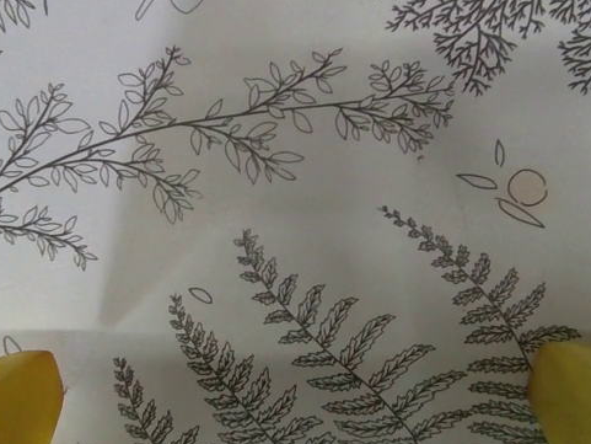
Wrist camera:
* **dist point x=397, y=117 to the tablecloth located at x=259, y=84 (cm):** 2.8
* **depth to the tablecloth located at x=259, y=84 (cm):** 9.5
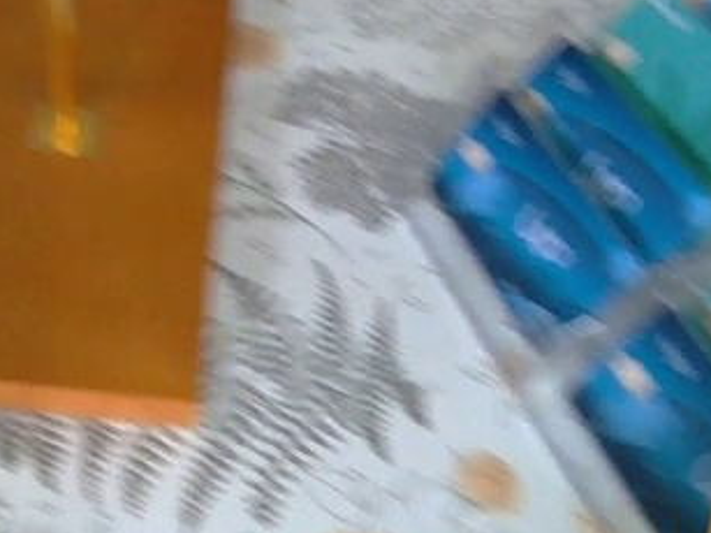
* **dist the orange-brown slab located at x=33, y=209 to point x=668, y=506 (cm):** 22.6
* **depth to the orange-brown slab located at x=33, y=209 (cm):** 30.1
